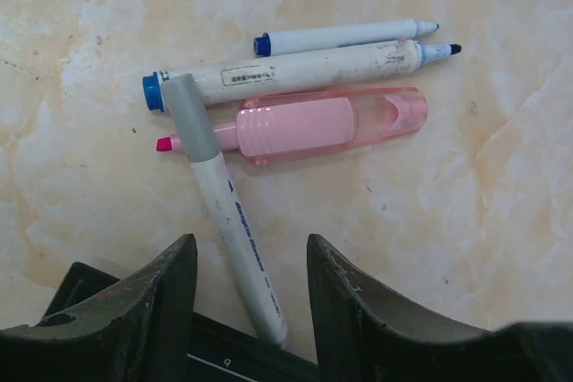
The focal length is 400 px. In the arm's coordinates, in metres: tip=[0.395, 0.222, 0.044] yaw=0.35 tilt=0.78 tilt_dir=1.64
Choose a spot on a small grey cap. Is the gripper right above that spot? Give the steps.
Small grey cap: at (183, 98)
Going straight down, the gripper lands at: (247, 237)
Offset right in the image ≈ -0.024 m
Offset up in the image ≈ 0.053 m
Image right, in the arm's axes = (cos(yaw), sin(yaw)) = (cos(0.35), sin(0.35)) = (0.939, 0.343)
Image up, in the arm's axes = (-sin(yaw), cos(yaw)) = (-0.343, 0.939)
Move = offset right × image right + offset up × image up = -0.024 × (0.939, 0.343) + 0.053 × (-0.343, 0.939) = (-0.041, 0.042) m
Target = tip + move = (0.395, 0.222) + (-0.041, 0.042) = (0.354, 0.264) m
Distance to move = √((-0.041)² + 0.042²) = 0.059 m
Lined up (within 0.02 m)? 0.059 ≥ 0.02, so no
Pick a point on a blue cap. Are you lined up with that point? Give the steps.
Blue cap: at (150, 82)
Going straight down, the gripper lands at: (247, 237)
Offset right in the image ≈ -0.035 m
Offset up in the image ≈ 0.060 m
Image right, in the arm's axes = (cos(yaw), sin(yaw)) = (cos(0.35), sin(0.35)) = (0.939, 0.343)
Image up, in the arm's axes = (-sin(yaw), cos(yaw)) = (-0.343, 0.939)
Move = offset right × image right + offset up × image up = -0.035 × (0.939, 0.343) + 0.060 × (-0.343, 0.939) = (-0.053, 0.044) m
Target = tip + move = (0.395, 0.222) + (-0.053, 0.044) = (0.342, 0.266) m
Distance to move = √((-0.053)² + 0.044²) = 0.069 m
Lined up (within 0.02 m)? 0.069 ≥ 0.02, so no
